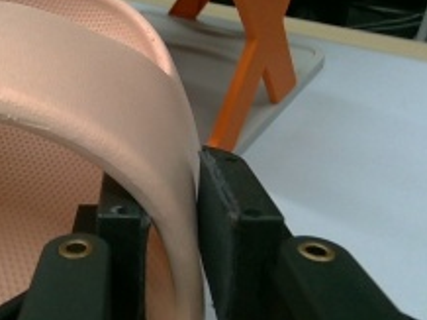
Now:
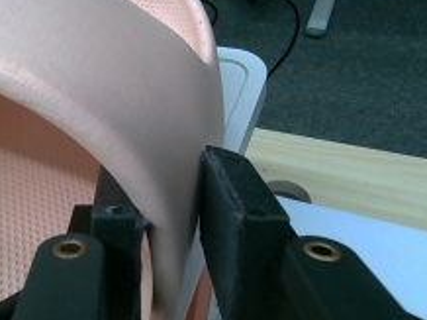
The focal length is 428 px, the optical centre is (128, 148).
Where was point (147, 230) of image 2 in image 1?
on the gripper
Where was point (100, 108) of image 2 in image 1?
moved
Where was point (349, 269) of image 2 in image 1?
on the gripper
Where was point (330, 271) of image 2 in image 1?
on the gripper
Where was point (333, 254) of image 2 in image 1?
on the gripper
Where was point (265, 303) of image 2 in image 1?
on the gripper
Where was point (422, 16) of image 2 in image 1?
out of view
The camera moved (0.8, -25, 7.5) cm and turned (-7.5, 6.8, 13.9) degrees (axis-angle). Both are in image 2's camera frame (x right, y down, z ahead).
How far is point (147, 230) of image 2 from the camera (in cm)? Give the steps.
In image 1: it moves with the camera, so can't triangulate
Estimated depth ≈ 8.2 cm
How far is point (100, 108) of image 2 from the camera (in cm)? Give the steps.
In image 1: it moved, so can't triangulate
Estimated depth ≈ 7.9 cm
